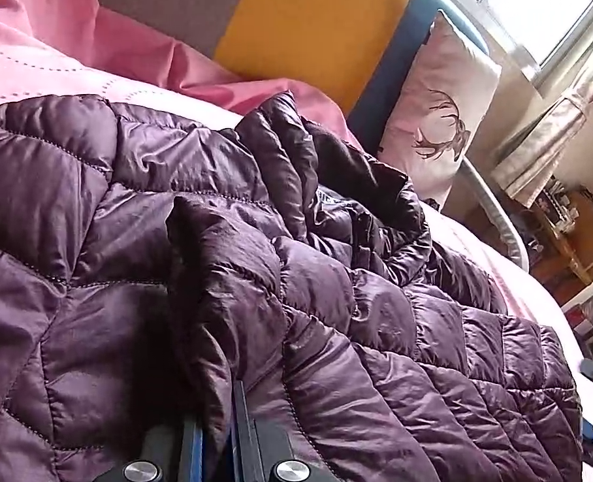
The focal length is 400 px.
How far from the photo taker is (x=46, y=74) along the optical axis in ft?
0.811

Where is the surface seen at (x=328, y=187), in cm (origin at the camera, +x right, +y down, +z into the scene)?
(2.7, -4.4, 32.9)

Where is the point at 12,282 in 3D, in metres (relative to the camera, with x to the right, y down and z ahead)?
(-0.088, 0.011, 0.102)

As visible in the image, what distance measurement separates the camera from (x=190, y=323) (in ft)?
0.371

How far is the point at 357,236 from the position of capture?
25.9 centimetres

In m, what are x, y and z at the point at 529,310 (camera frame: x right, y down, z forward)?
(0.358, 0.088, 0.530)

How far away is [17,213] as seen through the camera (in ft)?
0.371

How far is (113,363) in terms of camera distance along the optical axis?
0.110 metres

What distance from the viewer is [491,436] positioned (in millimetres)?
187

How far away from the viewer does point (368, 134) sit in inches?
40.74

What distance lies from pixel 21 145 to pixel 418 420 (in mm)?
201

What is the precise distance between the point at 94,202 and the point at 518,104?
1855 mm

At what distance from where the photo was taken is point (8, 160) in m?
0.120

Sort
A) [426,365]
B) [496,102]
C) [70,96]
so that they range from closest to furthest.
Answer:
[70,96] → [426,365] → [496,102]

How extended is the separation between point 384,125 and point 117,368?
40.23 inches

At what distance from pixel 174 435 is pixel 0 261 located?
3.12 inches

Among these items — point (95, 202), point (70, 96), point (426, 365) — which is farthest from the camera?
point (426, 365)

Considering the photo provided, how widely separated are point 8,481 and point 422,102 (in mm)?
1062

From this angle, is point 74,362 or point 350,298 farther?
point 350,298

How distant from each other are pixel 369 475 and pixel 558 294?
91.73 inches

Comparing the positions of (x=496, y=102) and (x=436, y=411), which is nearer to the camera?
(x=436, y=411)

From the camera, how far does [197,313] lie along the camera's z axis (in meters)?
0.112

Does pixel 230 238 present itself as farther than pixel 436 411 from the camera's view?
No
